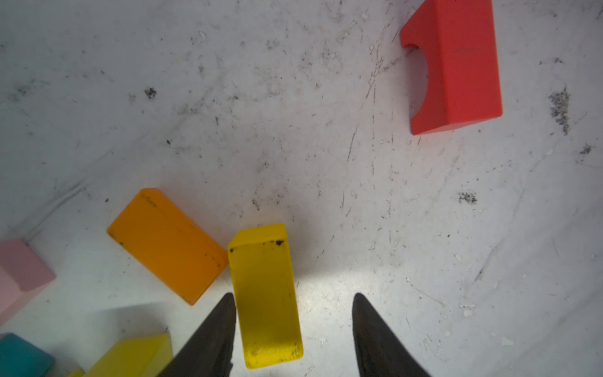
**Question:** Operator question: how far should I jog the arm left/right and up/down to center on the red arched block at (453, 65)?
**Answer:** 0.077m right, 0.090m up.

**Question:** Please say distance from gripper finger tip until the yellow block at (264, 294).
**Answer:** 0.017m.

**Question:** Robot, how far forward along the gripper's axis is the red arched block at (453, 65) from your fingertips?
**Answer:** 0.053m.

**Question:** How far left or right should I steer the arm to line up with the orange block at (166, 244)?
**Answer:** 0.066m left.

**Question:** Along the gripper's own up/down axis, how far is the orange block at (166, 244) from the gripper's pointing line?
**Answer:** 0.013m up.

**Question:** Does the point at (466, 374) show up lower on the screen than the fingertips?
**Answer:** Yes.

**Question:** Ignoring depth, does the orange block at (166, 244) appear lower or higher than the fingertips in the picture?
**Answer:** Higher.

